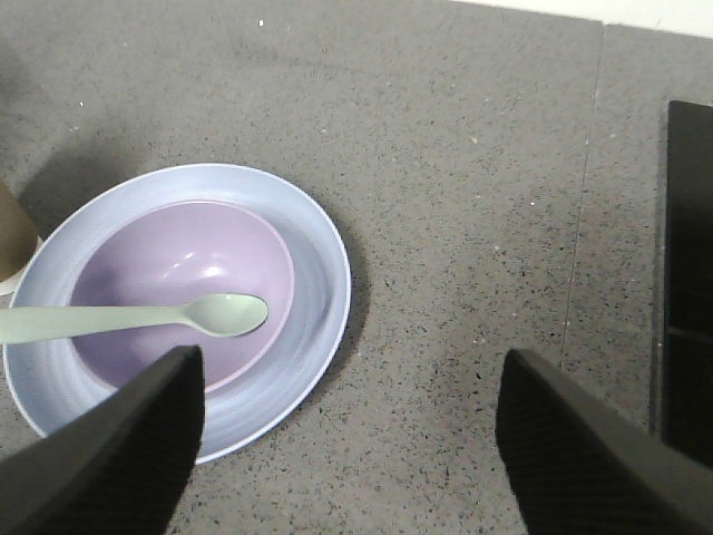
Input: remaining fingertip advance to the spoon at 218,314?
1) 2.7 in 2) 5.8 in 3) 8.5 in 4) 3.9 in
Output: 3) 8.5 in
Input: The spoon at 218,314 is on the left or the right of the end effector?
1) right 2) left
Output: 2) left
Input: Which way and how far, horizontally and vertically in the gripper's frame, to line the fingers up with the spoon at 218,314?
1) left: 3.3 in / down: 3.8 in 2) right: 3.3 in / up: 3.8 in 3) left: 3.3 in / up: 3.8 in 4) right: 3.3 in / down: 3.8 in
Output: 1) left: 3.3 in / down: 3.8 in
